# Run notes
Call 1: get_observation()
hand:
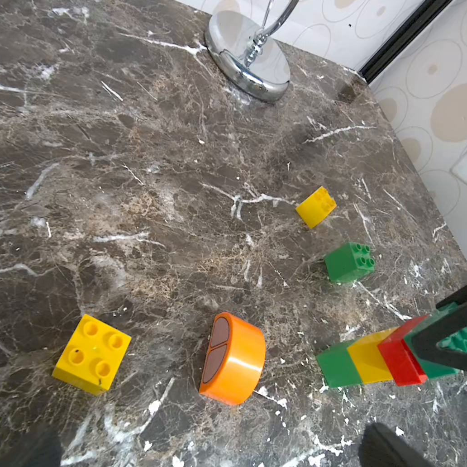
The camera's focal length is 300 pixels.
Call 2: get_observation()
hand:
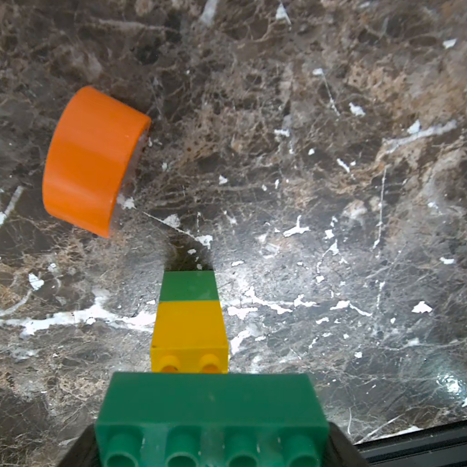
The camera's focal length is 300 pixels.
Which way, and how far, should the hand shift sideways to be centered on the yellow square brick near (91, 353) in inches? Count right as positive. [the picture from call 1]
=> -2.6
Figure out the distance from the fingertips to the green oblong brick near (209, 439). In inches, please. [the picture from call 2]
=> 0.7
